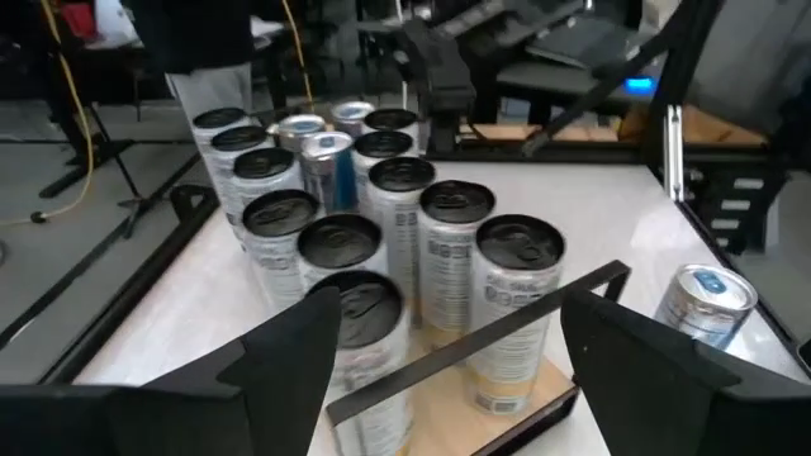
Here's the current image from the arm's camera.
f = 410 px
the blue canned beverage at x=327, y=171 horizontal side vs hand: Left.
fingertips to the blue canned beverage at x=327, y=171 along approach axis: 31 cm.
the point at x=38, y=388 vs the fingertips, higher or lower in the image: Lower.
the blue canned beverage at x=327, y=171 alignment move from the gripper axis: 9 cm to the left, 3 cm down.
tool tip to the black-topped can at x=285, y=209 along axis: 18 cm.
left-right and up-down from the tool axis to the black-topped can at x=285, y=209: 10 cm to the left, 3 cm down.
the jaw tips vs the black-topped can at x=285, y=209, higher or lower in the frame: Lower.
